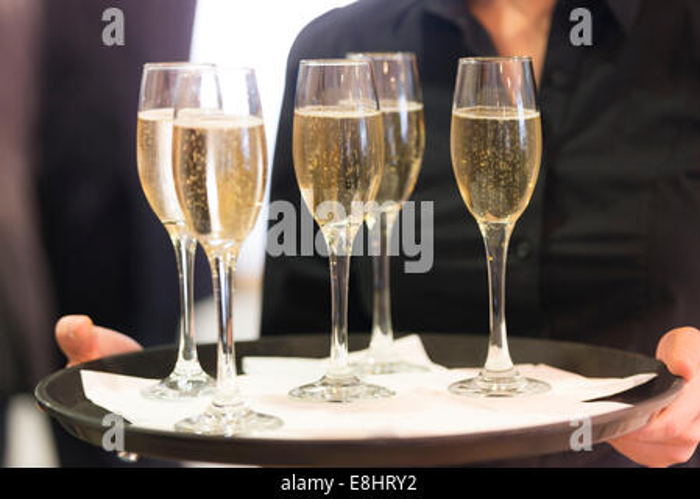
Lengthwise, the round serving tray comes in at around 37.7 centimetres.
Of the champagne flute @ x=220, y=214 and the champagne glass stem @ x=225, y=329, the one you would call bigger is the champagne flute.
